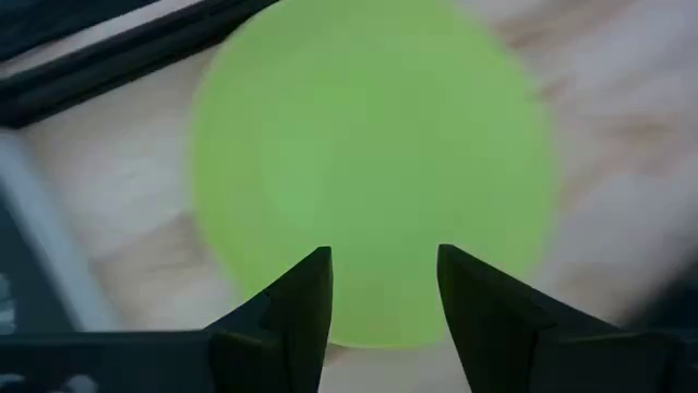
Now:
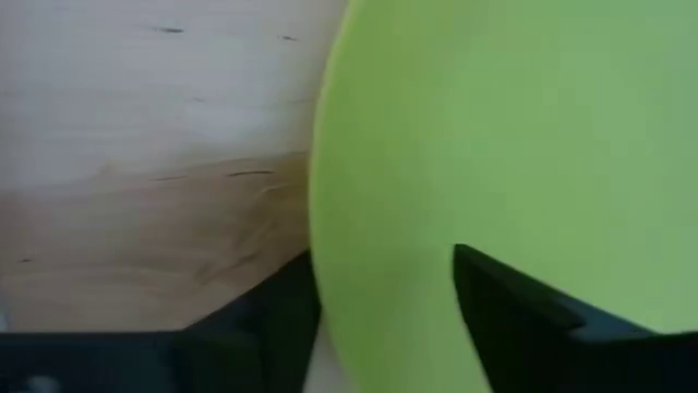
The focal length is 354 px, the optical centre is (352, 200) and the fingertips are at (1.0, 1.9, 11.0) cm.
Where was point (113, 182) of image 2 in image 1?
[134, 237]
